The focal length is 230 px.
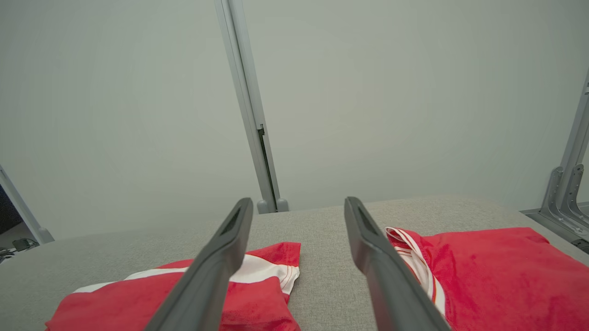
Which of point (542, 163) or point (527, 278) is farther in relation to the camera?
point (542, 163)

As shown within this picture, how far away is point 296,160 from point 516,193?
76.3 cm

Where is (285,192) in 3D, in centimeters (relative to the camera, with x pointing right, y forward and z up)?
(-3.4, 80.6, -2.9)

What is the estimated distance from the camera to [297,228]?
41.0 centimetres

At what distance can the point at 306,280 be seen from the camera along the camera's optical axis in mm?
291

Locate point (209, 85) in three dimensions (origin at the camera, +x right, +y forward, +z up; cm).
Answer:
(-27.3, 72.2, 31.7)

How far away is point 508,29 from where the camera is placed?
2.000 ft

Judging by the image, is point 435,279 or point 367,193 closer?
point 435,279

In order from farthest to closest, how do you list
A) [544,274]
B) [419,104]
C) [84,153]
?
[84,153]
[419,104]
[544,274]

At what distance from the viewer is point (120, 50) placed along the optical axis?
2.272 feet

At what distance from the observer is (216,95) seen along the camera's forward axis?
732 millimetres

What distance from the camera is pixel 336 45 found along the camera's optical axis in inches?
26.12

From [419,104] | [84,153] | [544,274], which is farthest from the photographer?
[84,153]

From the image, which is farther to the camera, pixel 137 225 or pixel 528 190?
pixel 137 225

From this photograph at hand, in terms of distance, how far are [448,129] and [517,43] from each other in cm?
29.7

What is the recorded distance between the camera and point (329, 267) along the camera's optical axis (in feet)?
0.997

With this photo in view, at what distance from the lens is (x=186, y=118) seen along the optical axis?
758 millimetres

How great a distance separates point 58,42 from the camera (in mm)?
685

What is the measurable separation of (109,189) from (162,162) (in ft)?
0.848

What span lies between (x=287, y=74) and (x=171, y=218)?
0.683 metres

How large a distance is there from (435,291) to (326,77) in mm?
645

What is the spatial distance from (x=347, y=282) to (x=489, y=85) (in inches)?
30.24

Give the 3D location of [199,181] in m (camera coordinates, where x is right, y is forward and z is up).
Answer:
(-0.344, 0.824, 0.008)
